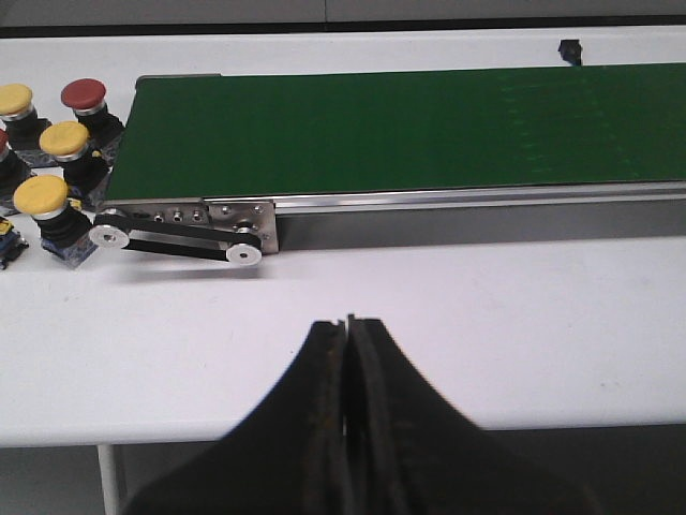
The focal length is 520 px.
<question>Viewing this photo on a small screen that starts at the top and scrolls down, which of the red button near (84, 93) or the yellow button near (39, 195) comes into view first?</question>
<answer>the red button</answer>
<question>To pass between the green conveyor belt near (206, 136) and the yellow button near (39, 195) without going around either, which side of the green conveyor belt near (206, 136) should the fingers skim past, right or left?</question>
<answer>left</answer>
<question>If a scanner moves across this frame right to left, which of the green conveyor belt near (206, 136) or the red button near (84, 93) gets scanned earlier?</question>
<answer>the green conveyor belt</answer>
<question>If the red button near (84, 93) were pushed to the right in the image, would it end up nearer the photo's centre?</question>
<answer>yes</answer>
